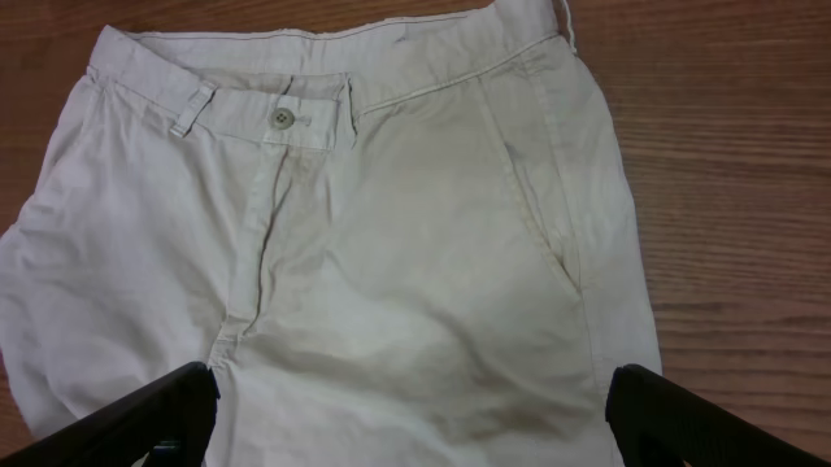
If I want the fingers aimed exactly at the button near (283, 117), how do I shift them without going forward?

Lining up the fingers on the button near (283, 117) means moving them 10.6 centimeters to the left and 1.4 centimeters up.

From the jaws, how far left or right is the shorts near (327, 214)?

Taken left-right from the claw, the shorts near (327, 214) are located 6.5 centimeters to the left.

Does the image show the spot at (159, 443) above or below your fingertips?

In the image, the spot at (159, 443) is below the fingertips.

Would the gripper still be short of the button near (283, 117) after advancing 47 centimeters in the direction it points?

no

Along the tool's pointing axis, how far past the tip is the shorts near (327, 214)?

The approach depth from the fingertips to the shorts near (327, 214) is about 22.5 centimeters.

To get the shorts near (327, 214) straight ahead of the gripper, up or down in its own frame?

In the gripper's own frame, pointing straight at the shorts near (327, 214) requires the gripper to move down.

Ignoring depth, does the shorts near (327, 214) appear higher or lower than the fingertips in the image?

The shorts near (327, 214) is higher in the image.

